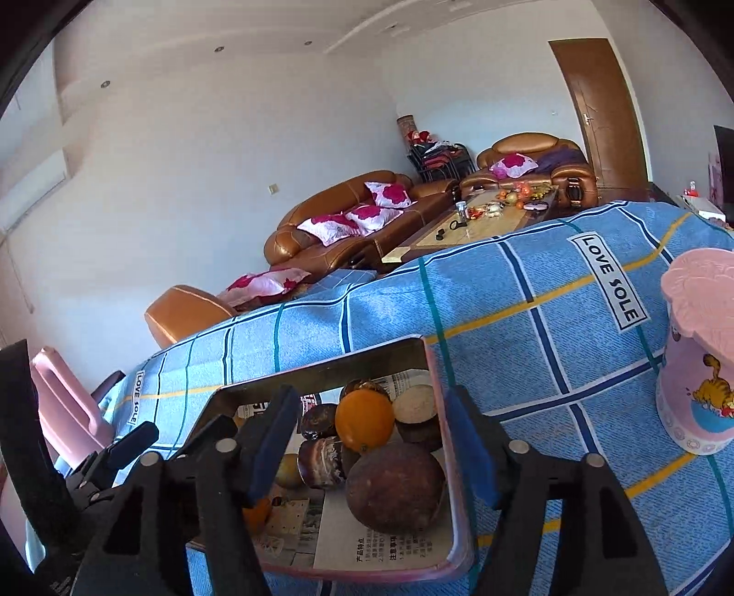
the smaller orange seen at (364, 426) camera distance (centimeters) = 14.3
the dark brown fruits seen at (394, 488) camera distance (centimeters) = 10.8
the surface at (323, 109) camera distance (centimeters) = 268.9
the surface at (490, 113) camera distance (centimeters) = 280.2
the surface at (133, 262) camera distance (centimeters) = 161.2
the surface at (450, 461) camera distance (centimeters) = 10.5
